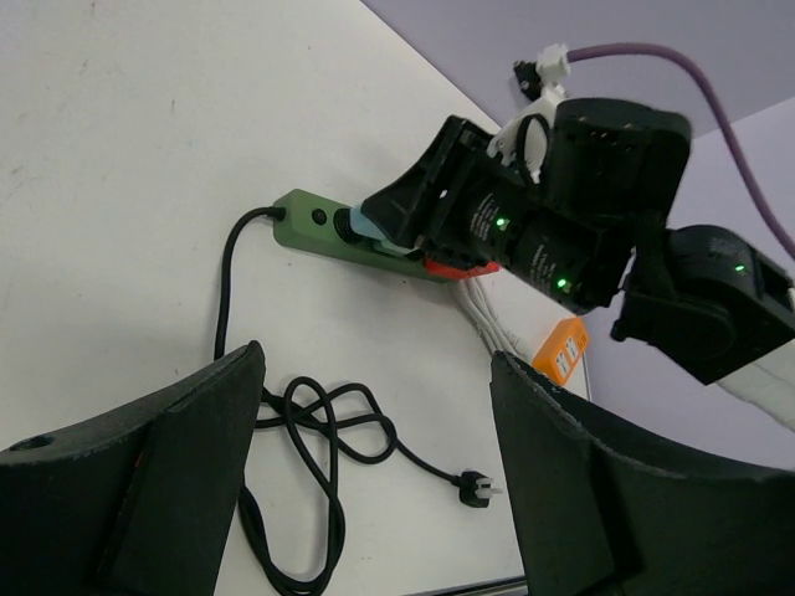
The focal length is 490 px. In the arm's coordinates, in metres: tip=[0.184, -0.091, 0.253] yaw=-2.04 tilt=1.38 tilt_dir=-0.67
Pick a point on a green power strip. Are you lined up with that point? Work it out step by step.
Green power strip: at (307, 230)
Where the gripper would land if lowered straight down: (104, 433)
Error right in the image ≈ 0.114 m
Error up in the image ≈ 0.189 m
Image right, in the arm's axes = (cos(yaw), sin(yaw)) = (cos(-2.04), sin(-2.04)) = (-0.452, -0.892)
Image up, in the arm's axes = (-sin(yaw), cos(yaw)) = (0.892, -0.452)
Move = error right · image right + error up · image up = 0.114 · (-0.452, -0.892) + 0.189 · (0.892, -0.452) = (0.117, -0.187) m
Target = tip + move = (0.184, -0.091) + (0.117, -0.187) = (0.301, -0.278) m
Length of the move = √(0.117² + (-0.187)²) = 0.221 m
Lined up (within 0.02 m)? 0.221 ≥ 0.02, so no
